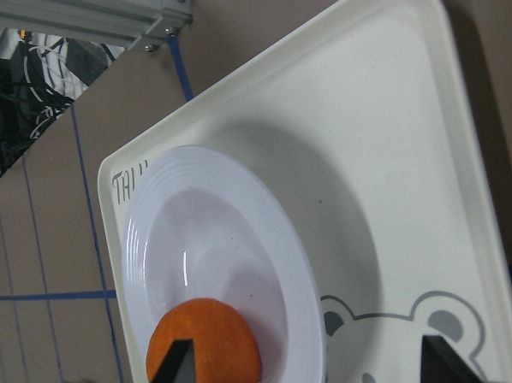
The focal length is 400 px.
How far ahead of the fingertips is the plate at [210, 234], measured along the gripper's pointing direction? 0.160 m
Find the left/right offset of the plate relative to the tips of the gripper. Left by 0.065 m
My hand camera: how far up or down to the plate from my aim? Up by 0.017 m
